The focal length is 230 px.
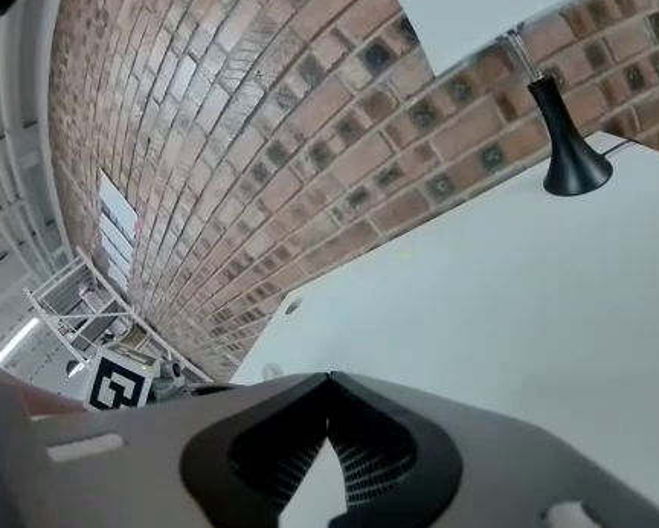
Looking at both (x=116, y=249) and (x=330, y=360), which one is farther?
(x=116, y=249)

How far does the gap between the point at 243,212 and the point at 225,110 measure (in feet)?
0.820

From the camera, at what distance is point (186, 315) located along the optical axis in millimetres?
1146

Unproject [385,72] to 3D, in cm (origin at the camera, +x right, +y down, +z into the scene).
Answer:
(8.8, -30.2, 29.3)

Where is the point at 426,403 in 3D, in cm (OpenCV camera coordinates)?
(3.6, 5.2, 7.4)

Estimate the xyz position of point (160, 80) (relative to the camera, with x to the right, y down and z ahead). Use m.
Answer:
(-0.422, -0.460, 0.400)

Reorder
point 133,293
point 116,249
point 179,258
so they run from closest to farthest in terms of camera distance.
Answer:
point 179,258, point 116,249, point 133,293

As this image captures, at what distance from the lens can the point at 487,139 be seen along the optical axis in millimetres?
298

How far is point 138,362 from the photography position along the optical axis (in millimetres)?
175

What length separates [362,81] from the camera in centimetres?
31.2

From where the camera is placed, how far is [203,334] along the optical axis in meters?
1.228

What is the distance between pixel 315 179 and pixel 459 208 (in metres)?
0.281

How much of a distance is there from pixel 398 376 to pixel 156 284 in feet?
4.399

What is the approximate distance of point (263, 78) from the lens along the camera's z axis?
0.352 meters

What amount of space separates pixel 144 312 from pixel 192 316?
0.889 meters

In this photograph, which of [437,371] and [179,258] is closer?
[437,371]

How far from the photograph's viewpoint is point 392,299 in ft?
1.023

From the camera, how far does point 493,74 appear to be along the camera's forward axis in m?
0.237

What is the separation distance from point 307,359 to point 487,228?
32.5 cm

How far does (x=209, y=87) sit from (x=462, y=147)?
51.9 centimetres

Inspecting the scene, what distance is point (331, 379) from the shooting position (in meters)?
0.098

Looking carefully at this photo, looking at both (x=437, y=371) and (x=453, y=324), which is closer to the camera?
(x=437, y=371)

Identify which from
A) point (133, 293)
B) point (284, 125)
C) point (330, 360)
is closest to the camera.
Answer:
point (330, 360)
